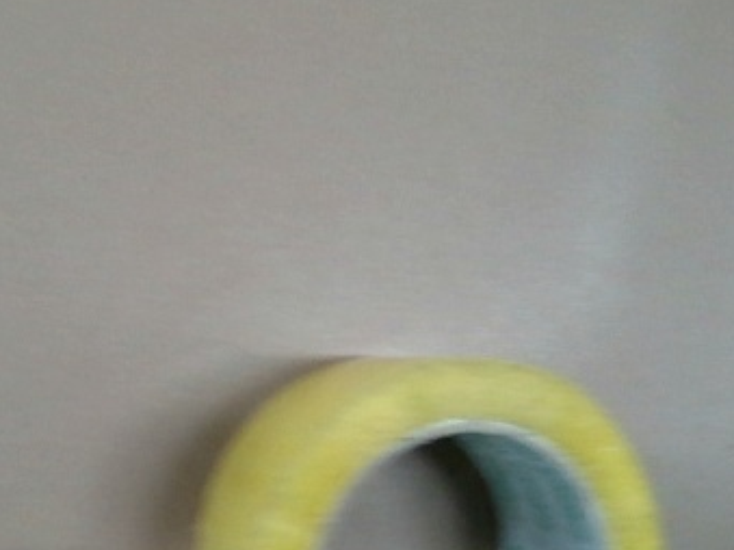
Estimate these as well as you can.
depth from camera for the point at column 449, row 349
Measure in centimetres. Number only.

25.0

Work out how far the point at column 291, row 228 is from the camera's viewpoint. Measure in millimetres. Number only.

235

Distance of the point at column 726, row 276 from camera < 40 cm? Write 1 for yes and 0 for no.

1

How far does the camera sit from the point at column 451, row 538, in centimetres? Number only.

24.4

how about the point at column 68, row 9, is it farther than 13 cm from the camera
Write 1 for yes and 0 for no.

1

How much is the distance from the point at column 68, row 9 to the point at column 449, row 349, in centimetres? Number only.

14.0

